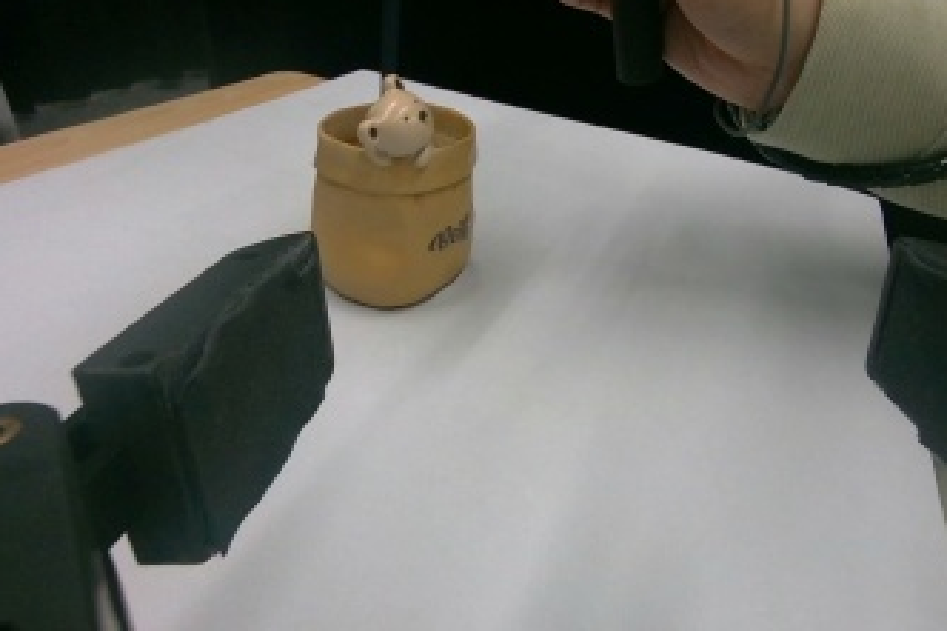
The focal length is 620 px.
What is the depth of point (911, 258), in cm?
8.5
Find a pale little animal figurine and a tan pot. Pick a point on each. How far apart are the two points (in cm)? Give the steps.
Pale little animal figurine: pixel (397, 124), depth ≈ 25.0 cm
Tan pot: pixel (395, 212), depth ≈ 27.8 cm
Gap across the image ≈ 3.3 cm
Depth gap = 27.8 - 25.0 = 2.8 cm
Total distance = sqrt(gap across the image^2 + depth gap^2) = sqrt(3.3^2 + 2.8^2) = 4.3 cm
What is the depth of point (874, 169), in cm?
29.9
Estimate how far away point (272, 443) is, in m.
0.078
